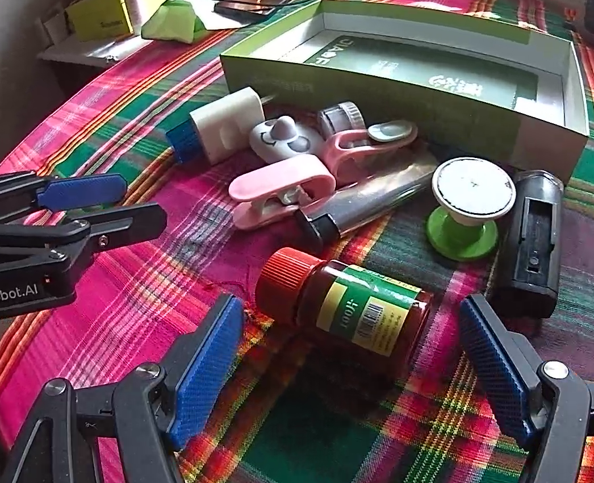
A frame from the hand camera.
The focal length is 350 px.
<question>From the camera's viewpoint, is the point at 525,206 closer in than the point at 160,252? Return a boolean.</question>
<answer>True</answer>
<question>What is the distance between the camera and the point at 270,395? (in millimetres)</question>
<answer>121 mm.</answer>
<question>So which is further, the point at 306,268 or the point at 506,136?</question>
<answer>The point at 506,136.</answer>
